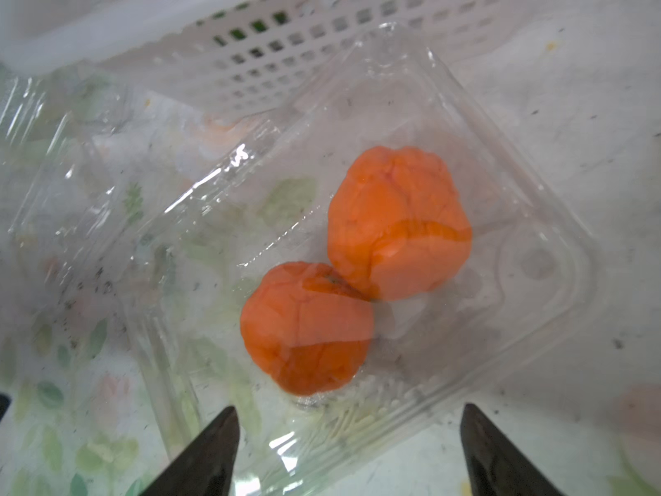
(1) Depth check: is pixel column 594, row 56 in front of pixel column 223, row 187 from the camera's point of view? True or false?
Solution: true
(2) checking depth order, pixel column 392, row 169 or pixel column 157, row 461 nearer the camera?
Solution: pixel column 392, row 169
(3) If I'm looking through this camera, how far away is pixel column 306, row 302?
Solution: 0.129 m
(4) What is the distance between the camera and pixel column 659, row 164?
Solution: 0.124 m
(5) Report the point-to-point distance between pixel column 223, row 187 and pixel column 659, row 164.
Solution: 0.250 m
